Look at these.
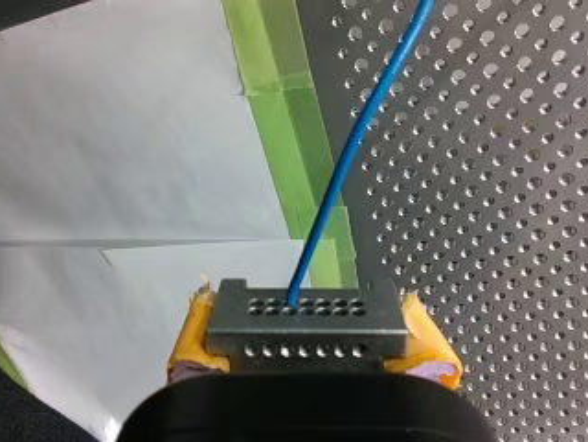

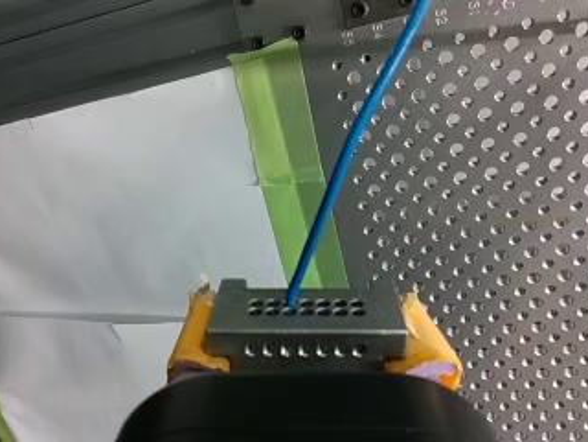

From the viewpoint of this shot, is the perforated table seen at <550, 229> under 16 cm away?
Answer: no
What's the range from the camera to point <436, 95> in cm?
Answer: 36.6
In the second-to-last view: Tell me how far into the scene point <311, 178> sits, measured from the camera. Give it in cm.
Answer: 41.7
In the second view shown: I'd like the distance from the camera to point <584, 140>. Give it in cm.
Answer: 35.3
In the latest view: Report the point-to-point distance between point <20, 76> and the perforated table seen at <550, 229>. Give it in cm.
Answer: 42.0
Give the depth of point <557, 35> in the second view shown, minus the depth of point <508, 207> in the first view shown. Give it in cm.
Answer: -5.7
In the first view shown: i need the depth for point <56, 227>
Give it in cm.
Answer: 51.6
